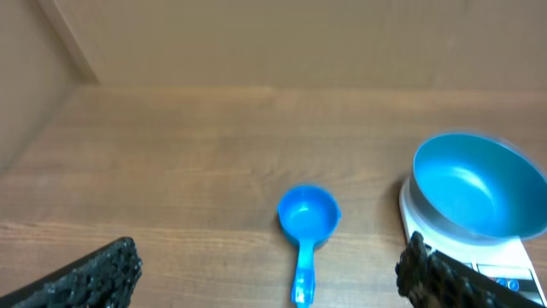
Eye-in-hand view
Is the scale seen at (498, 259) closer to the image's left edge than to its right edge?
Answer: no
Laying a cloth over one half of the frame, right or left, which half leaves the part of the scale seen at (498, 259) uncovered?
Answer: left
